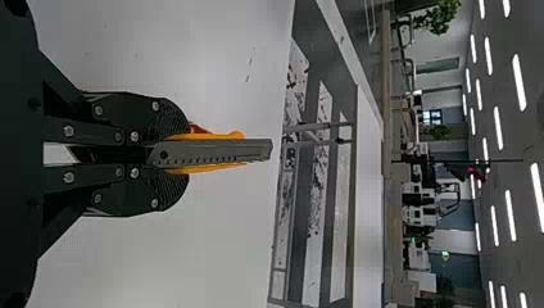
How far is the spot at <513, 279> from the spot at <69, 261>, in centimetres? 958 centimetres
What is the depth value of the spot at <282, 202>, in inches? 84 inches
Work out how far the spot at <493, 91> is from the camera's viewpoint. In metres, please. 7.58 metres
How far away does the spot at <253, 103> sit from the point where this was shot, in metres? 0.50 metres
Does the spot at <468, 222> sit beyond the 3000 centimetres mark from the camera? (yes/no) no
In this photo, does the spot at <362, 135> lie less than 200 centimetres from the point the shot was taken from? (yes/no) yes
